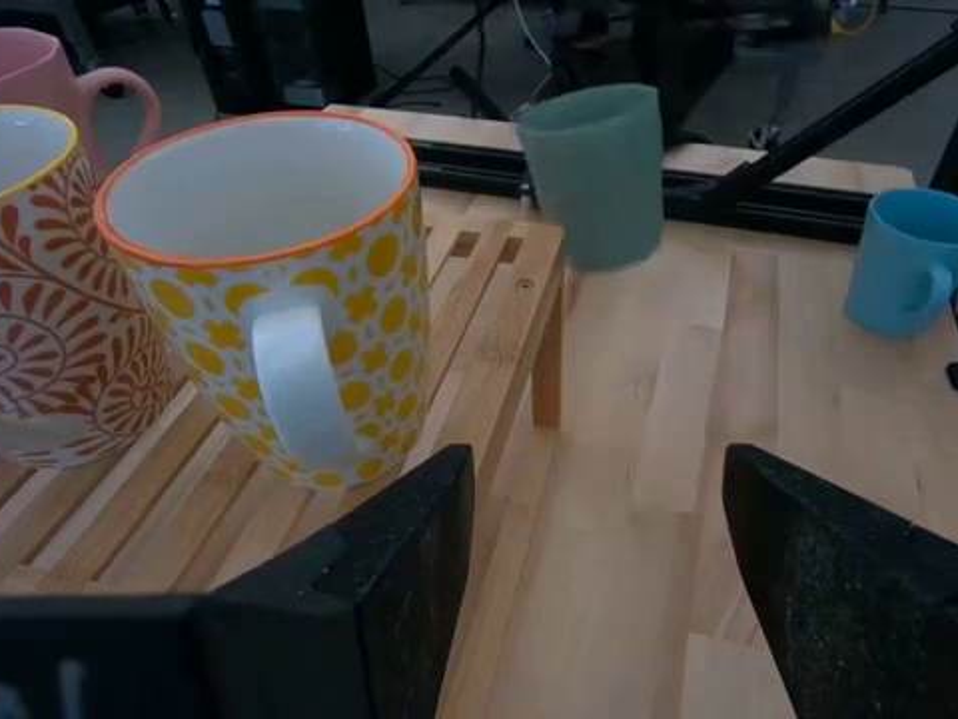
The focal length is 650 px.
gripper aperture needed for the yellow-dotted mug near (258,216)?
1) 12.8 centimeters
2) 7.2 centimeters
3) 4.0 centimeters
2
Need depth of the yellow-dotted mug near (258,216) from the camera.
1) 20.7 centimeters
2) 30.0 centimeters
1
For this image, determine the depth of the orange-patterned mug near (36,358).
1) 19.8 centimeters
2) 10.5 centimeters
1
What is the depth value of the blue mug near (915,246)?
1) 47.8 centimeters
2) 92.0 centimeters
1
